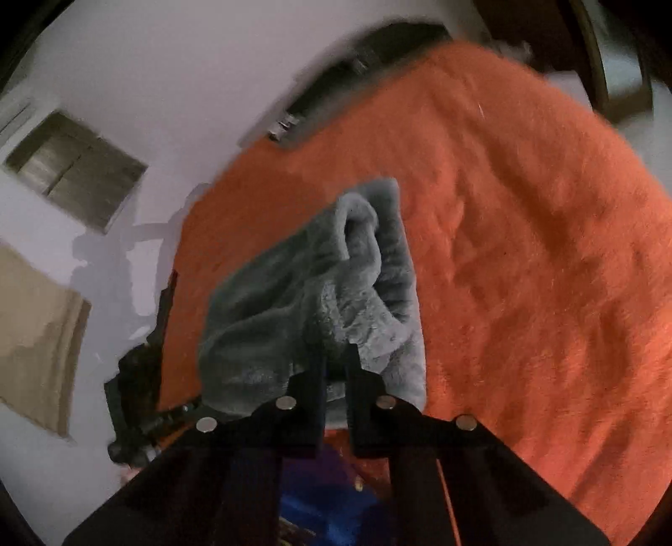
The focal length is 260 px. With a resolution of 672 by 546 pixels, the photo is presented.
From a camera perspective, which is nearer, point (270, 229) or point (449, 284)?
point (449, 284)

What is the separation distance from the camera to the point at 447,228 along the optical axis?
0.261m

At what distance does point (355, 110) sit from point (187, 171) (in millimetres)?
1238

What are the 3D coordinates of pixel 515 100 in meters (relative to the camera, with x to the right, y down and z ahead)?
(0.275, -0.282, 0.247)

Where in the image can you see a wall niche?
[76, 172]

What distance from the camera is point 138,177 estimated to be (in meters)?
1.074

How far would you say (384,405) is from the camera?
80 mm

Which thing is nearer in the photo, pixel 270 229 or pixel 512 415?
pixel 512 415

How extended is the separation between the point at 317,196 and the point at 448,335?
0.339 metres

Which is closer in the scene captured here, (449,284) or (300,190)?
(449,284)

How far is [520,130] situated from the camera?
0.231m

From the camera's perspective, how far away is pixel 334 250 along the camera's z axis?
157mm

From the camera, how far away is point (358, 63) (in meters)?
0.497

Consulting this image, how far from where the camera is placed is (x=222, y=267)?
62.2 centimetres

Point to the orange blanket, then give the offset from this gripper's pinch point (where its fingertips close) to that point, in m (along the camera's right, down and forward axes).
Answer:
(525, 252), offset (0.174, -0.066, 0.062)

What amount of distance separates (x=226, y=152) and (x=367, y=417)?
60.69 inches

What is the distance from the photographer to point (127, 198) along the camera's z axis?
1.016 metres

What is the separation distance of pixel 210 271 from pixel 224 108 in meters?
0.912

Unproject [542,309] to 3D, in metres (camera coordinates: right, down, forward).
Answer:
(0.169, 0.020, 0.162)
